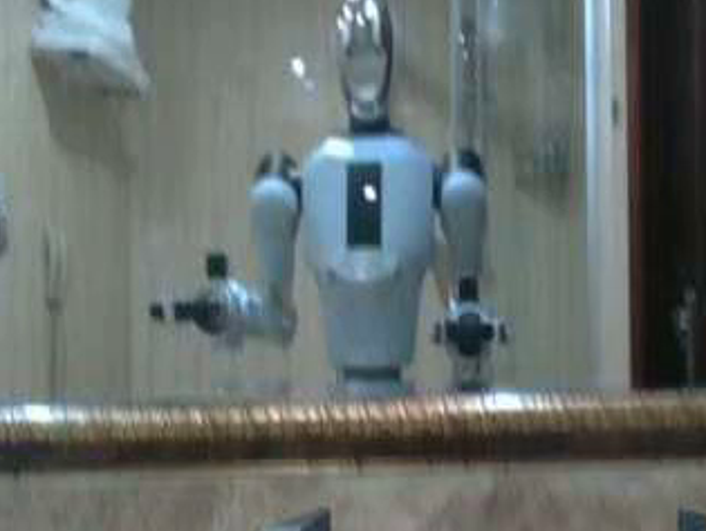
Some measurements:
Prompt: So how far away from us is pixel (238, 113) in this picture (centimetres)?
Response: 195.5 cm

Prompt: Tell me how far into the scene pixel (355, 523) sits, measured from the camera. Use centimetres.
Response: 57.0 cm

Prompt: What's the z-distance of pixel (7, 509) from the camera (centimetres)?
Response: 63.4 cm

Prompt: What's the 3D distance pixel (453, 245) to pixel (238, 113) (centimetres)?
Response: 98.2 cm

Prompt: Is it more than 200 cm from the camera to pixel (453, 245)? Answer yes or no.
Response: No

